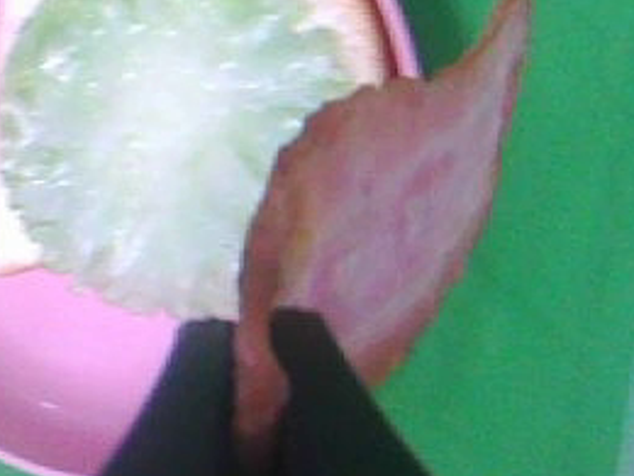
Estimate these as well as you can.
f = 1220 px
Say whether pixel (86, 84) is located less than 18cm from the camera that shot this. -> No.
In this photo, does pixel (605, 120) lie less than 15cm from the point the shot was taken from? -> No.
Please tell me the depth of pixel (381, 74) as seen from the camera. No need to be exact. Reply in plain English. -> Pixel (381, 74) lies at roughly 34cm from the camera.
Checking: how far is pixel (618, 269) from my camera right now? No need to be exact. Reply in plain English. -> From the viewpoint of this photo, pixel (618, 269) is 35cm away.
